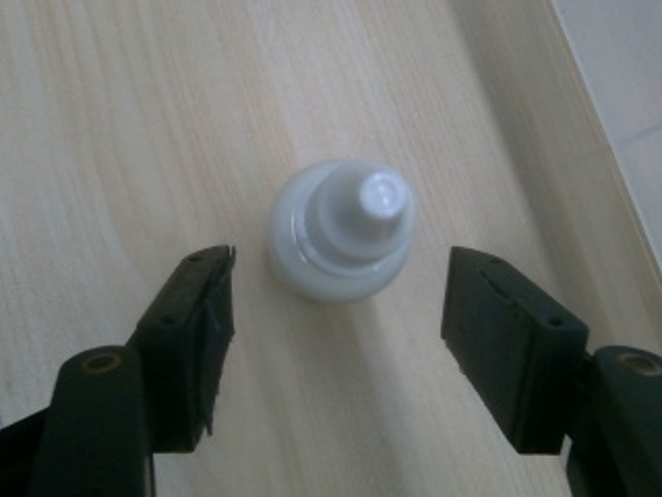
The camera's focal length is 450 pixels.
Q1. In terms of distance to the camera, which is greater: the surface at <149, 351> or the surface at <92, 23>?
A1. the surface at <92, 23>

Q2. How far from the camera would you say the surface at <644, 112> is? No need to be exact.
A2. 162 millimetres

Q3. How far does the surface at <383, 44> lie from the point of view of this shot? No need to be exact.
A3. 150 millimetres

Q4. I want to know how far the surface at <222, 131> is from the surface at <383, 44>. No need to be exact.
A4. 61 millimetres

Q5. camera to the surface at <315, 446> distance pls
No need to be exact.
A5. 137 millimetres

Q6. How far away from the viewer does the surface at <222, 131> sit? No need to be exact.
A6. 140 millimetres

Q7. 300 millimetres: is the surface at <212, 222> farther than that from the camera? (yes/no)
A7. no

Q8. How far is it from the surface at <315, 446> over to the surface at <92, 23>? No need to be exact.
A8. 150 millimetres

